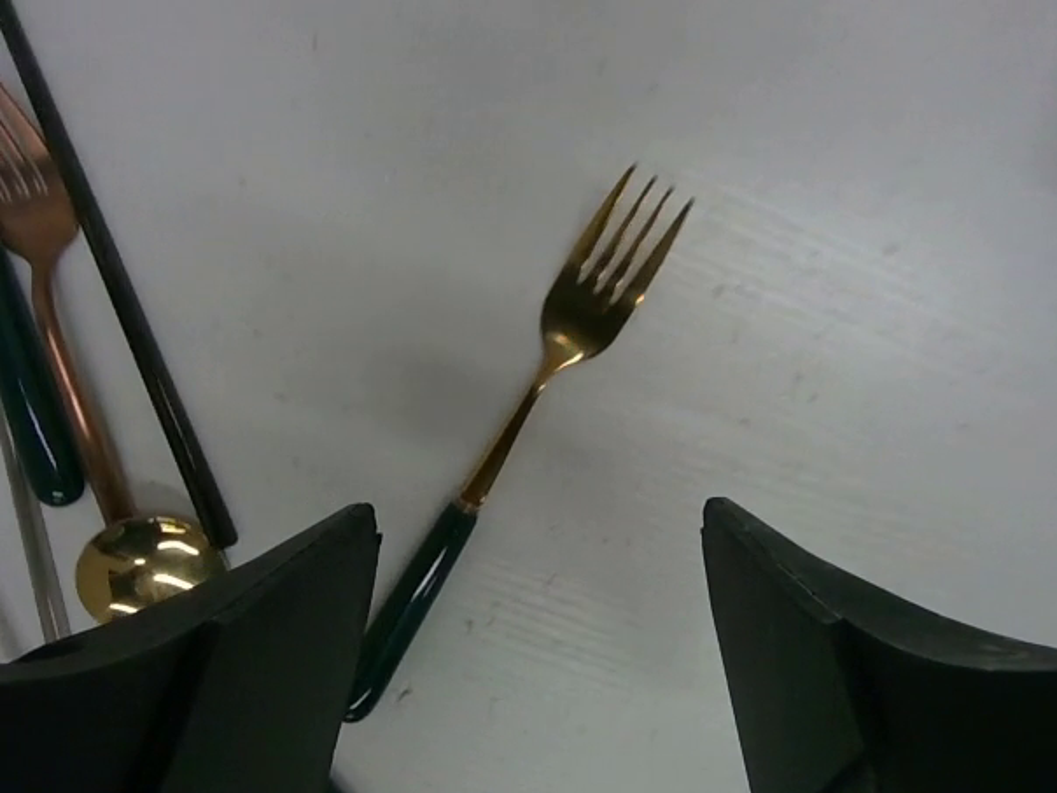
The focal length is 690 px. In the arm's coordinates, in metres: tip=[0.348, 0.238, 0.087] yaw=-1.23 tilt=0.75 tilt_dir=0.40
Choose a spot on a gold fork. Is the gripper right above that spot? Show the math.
Gold fork: pixel (597, 293)
Where the gripper would land: (558, 463)
Error right in the image ≈ 0.013 m
Error up in the image ≈ 0.051 m
Image right, in the arm's axes = (cos(yaw), sin(yaw)) = (cos(-1.23), sin(-1.23)) = (0.334, -0.942)
Image up, in the arm's axes = (-sin(yaw), cos(yaw)) = (0.942, 0.334)
Move = error right × image right + error up × image up = 0.013 × (0.334, -0.942) + 0.051 × (0.942, 0.334) = (0.052, 0.005) m
Target = tip + move = (0.348, 0.238) + (0.052, 0.005) = (0.400, 0.243) m
Length of the move = √(0.052² + 0.005²) = 0.052 m
Lined up (within 0.02 m)? 0.052 ≥ 0.02, so no
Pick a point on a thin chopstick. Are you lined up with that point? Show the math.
Thin chopstick: pixel (181, 436)
Where the gripper would land: (558, 463)
Error right in the image ≈ -0.116 m
Error up in the image ≈ 0.009 m
Image right, in the arm's axes = (cos(yaw), sin(yaw)) = (cos(-1.23), sin(-1.23)) = (0.334, -0.942)
Image up, in the arm's axes = (-sin(yaw), cos(yaw)) = (0.942, 0.334)
Move = error right × image right + error up × image up = -0.116 × (0.334, -0.942) + 0.009 × (0.942, 0.334) = (-0.030, 0.112) m
Target = tip + move = (0.348, 0.238) + (-0.030, 0.112) = (0.318, 0.350) m
Length of the move = √((-0.030)² + 0.112²) = 0.116 m
Lined up (within 0.02 m)? 0.116 ≥ 0.02, so no
